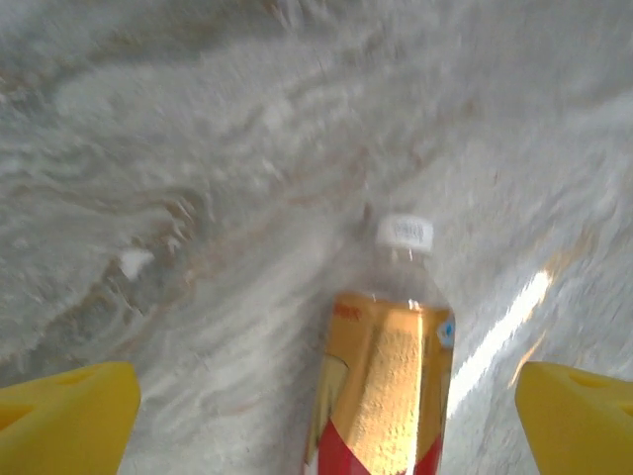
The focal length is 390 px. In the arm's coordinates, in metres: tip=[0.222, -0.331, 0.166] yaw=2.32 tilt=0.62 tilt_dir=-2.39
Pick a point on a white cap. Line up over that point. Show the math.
White cap: pixel (404, 232)
Going straight down, the gripper lands at: (327, 345)
Error right in the image: about 0.040 m
Error up in the image: about 0.058 m
Image right, in the arm's axes = (cos(yaw), sin(yaw)) = (cos(2.32), sin(2.32)) = (-0.681, 0.732)
Image up, in the arm's axes = (-sin(yaw), cos(yaw)) = (-0.732, -0.681)
Move = error right * image right + error up * image up = 0.040 * (-0.681, 0.732) + 0.058 * (-0.732, -0.681) = (-0.070, -0.010) m
New position = tip + move = (0.222, -0.331) + (-0.070, -0.010) = (0.152, -0.341) m
Distance to move = sqrt((-0.070)^2 + (-0.010)^2) = 0.071 m
Lined up to begin with (within 0.02 m)? 0.071 >= 0.02, so no
